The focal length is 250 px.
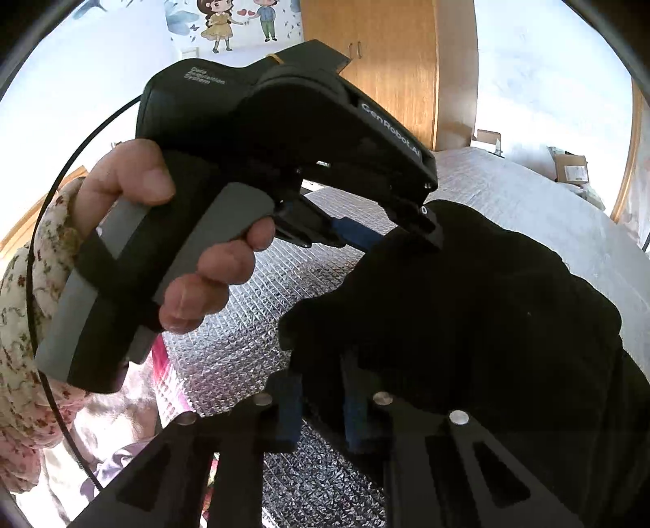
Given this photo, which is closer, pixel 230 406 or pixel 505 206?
pixel 230 406

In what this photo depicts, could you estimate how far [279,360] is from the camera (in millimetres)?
132

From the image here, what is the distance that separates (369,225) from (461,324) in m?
0.135

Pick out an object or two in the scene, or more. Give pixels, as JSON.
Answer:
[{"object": "black garment", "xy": [479, 325]}]

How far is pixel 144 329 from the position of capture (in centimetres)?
6.6

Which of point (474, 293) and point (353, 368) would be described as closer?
point (353, 368)

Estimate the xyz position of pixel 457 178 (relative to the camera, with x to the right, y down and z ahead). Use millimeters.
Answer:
(200, -158, 306)

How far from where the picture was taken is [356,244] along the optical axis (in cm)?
16.9

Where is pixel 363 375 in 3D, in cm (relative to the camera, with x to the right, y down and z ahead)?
(1.6, 3.6, 9.3)

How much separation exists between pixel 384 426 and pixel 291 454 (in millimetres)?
56

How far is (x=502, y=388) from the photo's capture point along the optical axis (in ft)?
0.300

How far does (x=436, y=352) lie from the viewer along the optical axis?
113 millimetres

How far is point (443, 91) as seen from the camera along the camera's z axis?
2.295ft

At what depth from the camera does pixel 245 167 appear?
86 mm

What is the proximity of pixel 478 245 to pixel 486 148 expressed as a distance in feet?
4.417

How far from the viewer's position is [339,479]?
85mm

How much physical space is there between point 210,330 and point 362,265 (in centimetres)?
10.7

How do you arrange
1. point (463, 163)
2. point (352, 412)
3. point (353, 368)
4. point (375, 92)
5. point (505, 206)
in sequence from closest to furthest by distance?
point (352, 412)
point (353, 368)
point (505, 206)
point (463, 163)
point (375, 92)
